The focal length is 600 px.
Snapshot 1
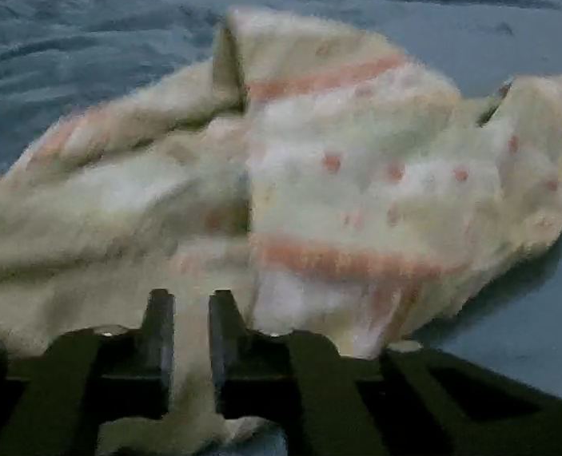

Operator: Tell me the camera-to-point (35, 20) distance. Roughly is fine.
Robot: ~50 centimetres
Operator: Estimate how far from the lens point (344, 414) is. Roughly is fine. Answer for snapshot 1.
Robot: ~7 centimetres
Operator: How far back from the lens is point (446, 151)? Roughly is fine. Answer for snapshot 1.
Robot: ~25 centimetres
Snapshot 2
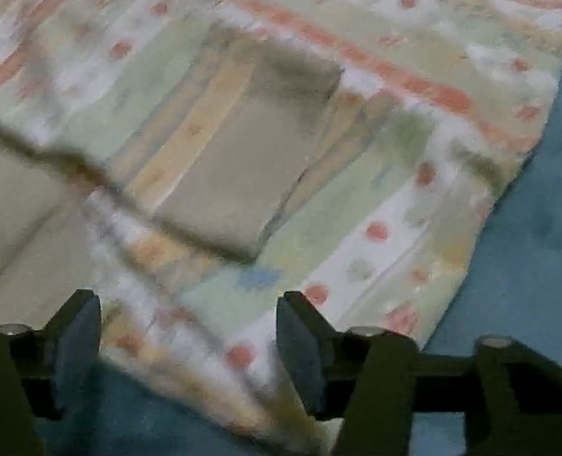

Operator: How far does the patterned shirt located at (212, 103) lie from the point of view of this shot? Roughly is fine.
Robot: ~23 centimetres
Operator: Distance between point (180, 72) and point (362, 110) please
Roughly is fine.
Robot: ~8 centimetres
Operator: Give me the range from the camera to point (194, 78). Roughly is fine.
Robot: ~23 centimetres
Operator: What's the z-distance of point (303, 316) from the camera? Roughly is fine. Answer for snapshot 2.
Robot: ~12 centimetres
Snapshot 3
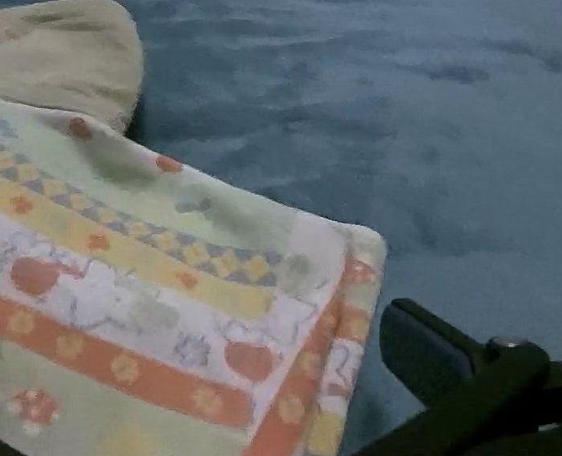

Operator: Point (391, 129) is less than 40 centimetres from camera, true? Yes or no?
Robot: Yes
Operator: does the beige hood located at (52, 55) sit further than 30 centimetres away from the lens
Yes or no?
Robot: No
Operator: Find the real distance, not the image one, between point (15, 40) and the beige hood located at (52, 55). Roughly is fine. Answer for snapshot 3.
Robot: ~3 centimetres
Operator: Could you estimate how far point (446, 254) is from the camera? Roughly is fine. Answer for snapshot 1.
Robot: ~23 centimetres
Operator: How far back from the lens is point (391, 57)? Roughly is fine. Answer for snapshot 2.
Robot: ~26 centimetres
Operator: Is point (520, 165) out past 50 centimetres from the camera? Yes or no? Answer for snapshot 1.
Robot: No
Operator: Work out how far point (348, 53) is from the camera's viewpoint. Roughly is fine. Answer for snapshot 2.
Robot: ~26 centimetres
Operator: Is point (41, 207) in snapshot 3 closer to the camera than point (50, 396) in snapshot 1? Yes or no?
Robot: No
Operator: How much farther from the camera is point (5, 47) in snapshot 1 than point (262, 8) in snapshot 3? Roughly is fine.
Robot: 15 centimetres
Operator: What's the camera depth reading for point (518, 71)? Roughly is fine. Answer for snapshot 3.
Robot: ~33 centimetres
